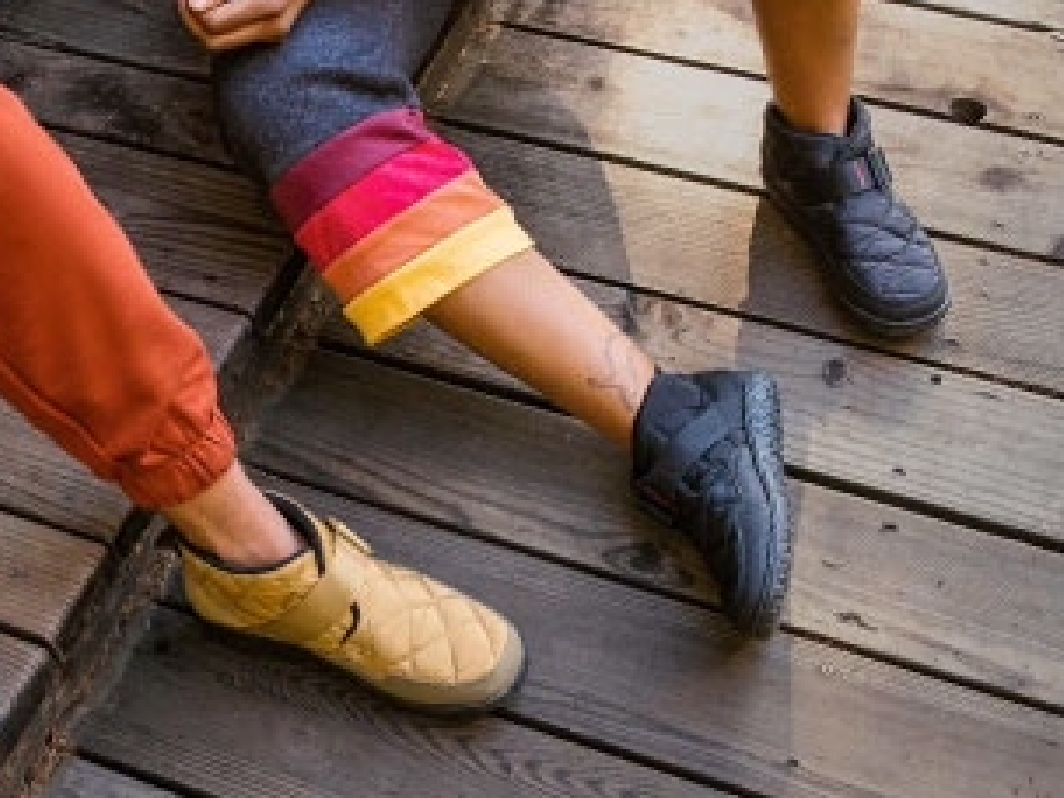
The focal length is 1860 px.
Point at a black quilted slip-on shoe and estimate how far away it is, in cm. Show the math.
Location: (722, 484)
Edges: (687, 376), (768, 635)
Size in the image = sqrt((768 - 687)^2 + (635 - 376)^2) = 271 px
Physical size ≈ 21.5 cm
Distance = focal length * physical size / size in the image = 1860 * 21.5 / 271 = 147.6 cm
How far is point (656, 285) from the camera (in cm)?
169.1
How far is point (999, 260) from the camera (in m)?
1.67
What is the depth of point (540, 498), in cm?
158.5
